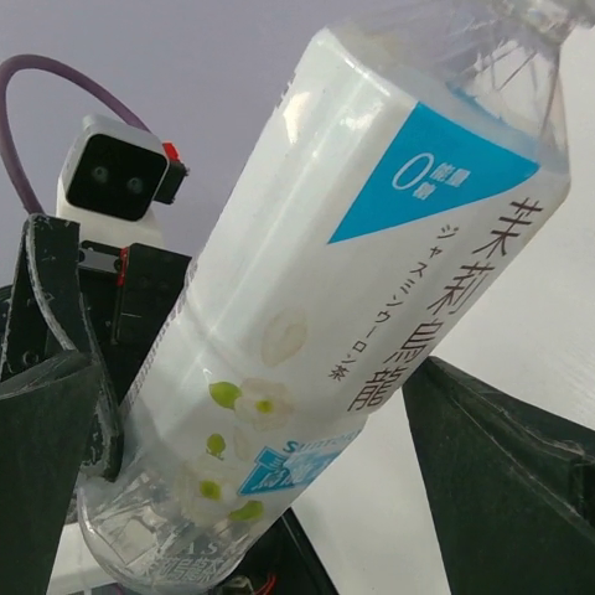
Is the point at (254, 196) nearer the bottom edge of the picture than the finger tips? No
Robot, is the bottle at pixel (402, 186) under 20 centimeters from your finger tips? Yes
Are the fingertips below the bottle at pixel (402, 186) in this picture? Yes
